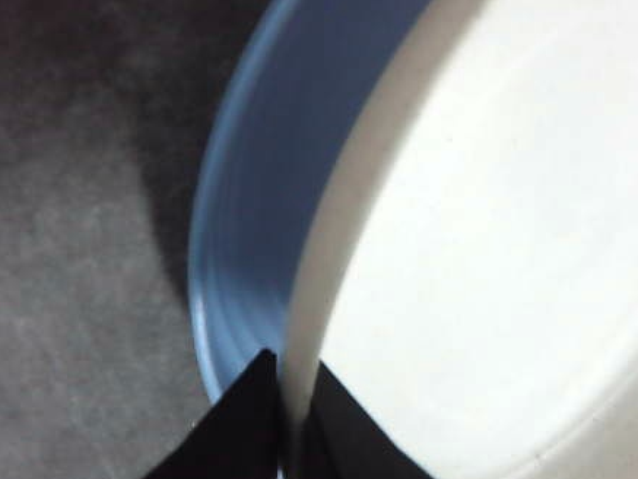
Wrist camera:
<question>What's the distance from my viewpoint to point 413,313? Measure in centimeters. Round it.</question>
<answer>~15 cm</answer>
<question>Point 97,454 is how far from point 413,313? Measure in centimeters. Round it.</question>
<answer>~9 cm</answer>
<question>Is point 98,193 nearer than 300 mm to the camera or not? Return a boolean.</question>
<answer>true</answer>
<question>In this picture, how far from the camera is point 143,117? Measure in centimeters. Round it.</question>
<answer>~14 cm</answer>
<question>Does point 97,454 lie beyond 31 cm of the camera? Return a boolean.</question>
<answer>false</answer>
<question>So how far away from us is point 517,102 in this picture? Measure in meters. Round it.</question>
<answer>~0.14 m</answer>
